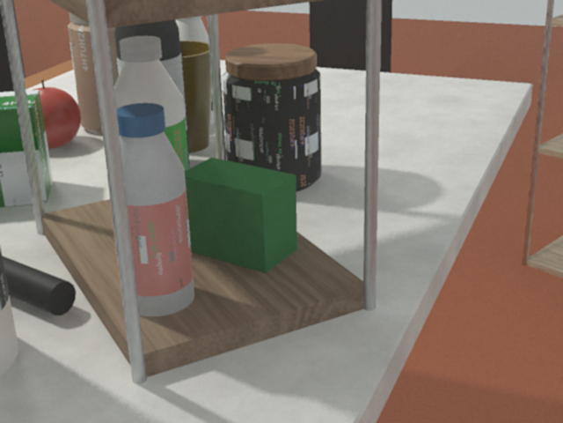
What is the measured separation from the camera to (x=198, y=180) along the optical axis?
60.6 centimetres

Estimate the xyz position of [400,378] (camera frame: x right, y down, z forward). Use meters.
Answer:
(0.252, 0.352, 1.788)

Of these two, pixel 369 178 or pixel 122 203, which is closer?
pixel 122 203

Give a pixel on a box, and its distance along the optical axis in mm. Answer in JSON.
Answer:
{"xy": [241, 213], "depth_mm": 594}

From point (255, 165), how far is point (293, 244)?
0.501ft

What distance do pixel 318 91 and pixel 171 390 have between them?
1.135 ft

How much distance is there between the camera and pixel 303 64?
0.737 meters

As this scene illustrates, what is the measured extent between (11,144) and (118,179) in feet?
1.066

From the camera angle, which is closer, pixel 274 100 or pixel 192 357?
pixel 192 357

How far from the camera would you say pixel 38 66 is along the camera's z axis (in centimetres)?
434.1

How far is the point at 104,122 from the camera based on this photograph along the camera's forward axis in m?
0.447

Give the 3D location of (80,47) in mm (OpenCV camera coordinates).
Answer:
(-215, -176, 907)

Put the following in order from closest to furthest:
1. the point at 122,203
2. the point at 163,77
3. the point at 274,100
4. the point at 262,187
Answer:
the point at 122,203 < the point at 262,187 < the point at 163,77 < the point at 274,100

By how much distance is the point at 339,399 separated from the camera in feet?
1.623

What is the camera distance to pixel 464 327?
1.964 meters

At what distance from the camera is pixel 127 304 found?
1.614ft

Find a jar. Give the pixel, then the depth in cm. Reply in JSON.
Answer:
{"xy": [274, 109], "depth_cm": 73.7}

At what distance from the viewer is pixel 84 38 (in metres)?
0.899

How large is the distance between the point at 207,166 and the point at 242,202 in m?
0.057
